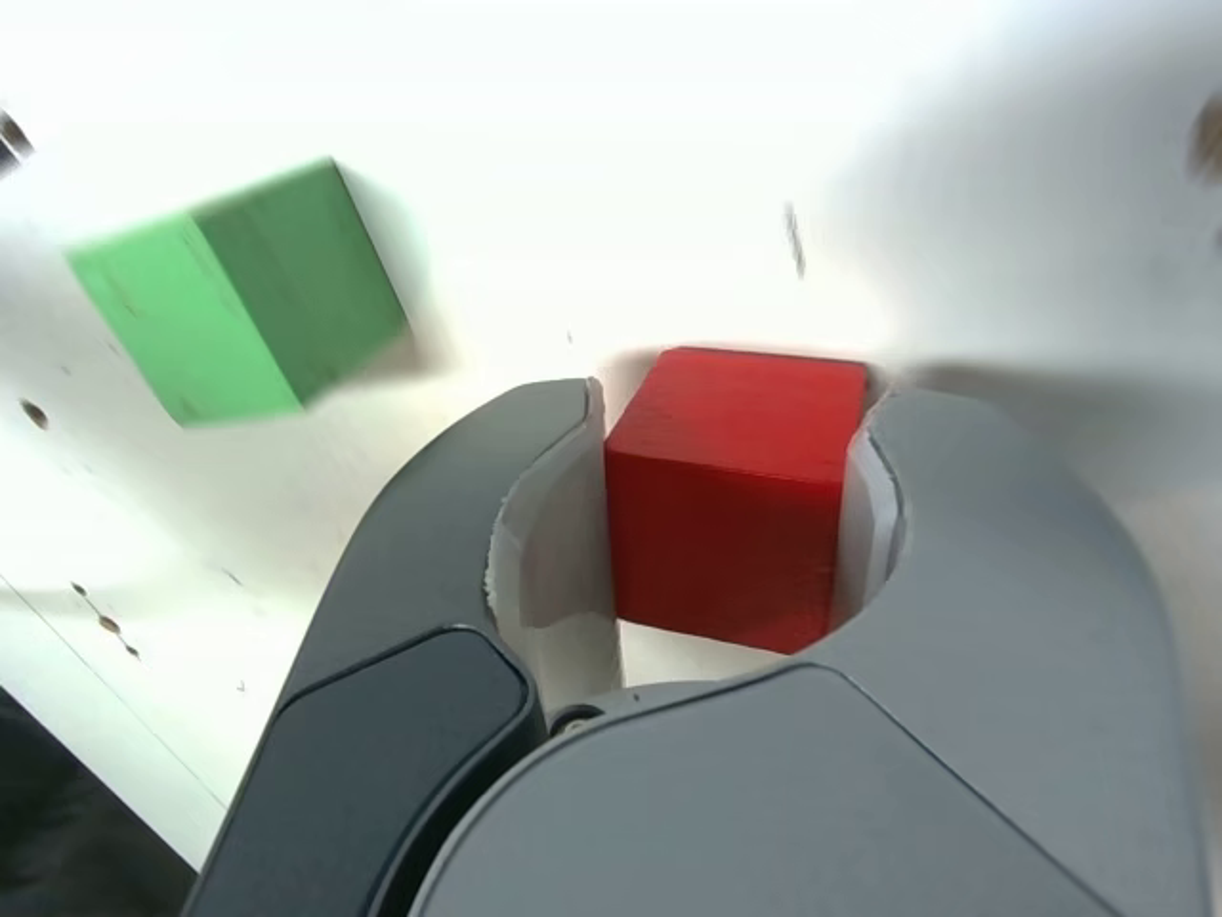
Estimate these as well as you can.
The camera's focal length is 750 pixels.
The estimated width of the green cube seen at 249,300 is 5.4 centimeters.
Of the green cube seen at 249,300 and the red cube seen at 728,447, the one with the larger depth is the green cube.
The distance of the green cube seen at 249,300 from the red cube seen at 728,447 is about 9.1 centimeters.
